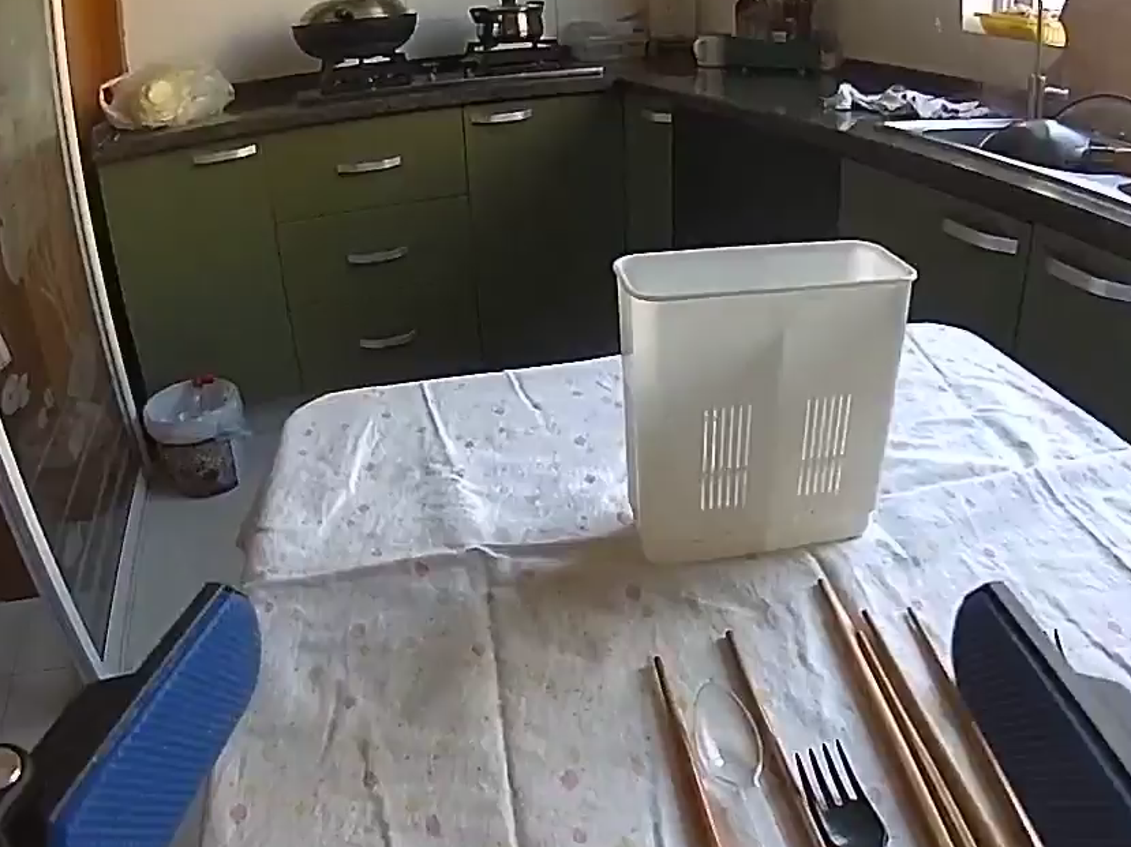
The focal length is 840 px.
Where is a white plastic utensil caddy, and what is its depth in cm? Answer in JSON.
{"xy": [759, 362], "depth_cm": 39.9}
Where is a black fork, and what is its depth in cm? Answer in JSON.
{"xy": [842, 812], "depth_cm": 29.4}
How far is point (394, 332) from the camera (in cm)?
207.4
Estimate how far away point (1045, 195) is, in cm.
87.5
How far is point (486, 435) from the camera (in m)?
0.587
